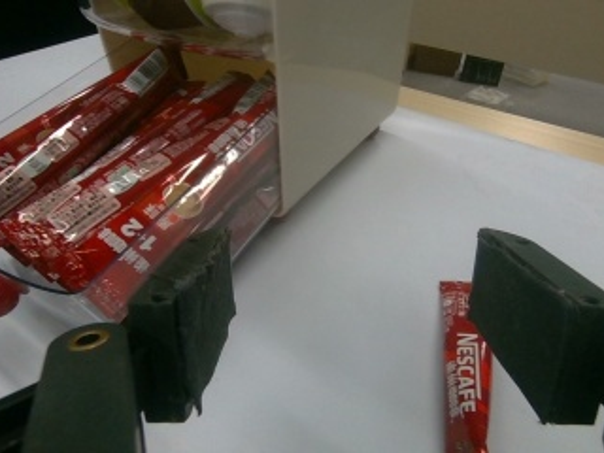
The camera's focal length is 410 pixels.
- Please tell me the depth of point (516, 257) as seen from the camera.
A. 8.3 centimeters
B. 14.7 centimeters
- A
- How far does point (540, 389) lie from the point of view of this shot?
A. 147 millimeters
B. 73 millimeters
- B
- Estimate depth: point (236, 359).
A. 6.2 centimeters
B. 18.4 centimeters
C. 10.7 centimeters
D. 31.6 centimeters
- B
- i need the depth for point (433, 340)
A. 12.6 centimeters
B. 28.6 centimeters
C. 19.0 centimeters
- C
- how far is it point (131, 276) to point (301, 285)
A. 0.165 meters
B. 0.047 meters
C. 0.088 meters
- C
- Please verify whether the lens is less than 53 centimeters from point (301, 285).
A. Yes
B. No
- A
